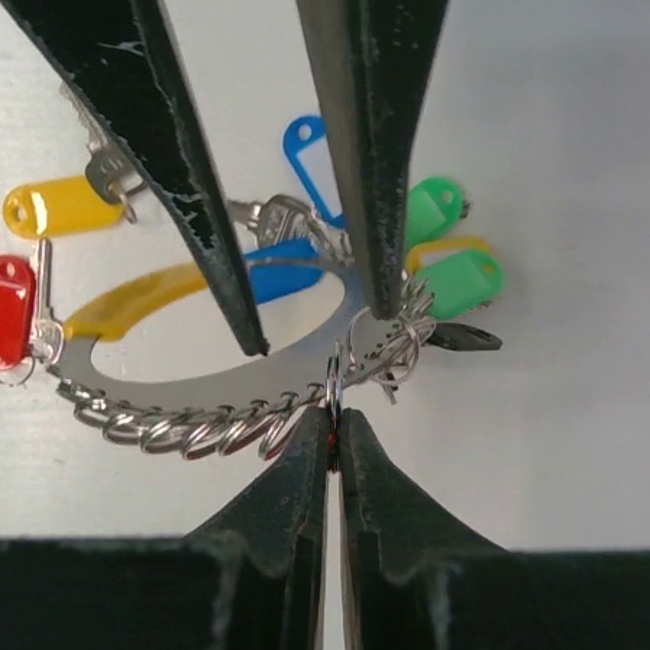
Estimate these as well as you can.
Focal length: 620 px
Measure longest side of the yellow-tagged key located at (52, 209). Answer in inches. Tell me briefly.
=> 1.6 in end to end.
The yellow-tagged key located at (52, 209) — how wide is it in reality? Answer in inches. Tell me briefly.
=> Roughly 0.8 in.
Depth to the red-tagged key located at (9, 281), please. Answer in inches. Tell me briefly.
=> That's 10.1 in.
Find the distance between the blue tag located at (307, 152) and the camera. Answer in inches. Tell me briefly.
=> The depth is 10.0 in.
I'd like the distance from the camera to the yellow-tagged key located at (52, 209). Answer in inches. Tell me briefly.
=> Around 9.9 in.
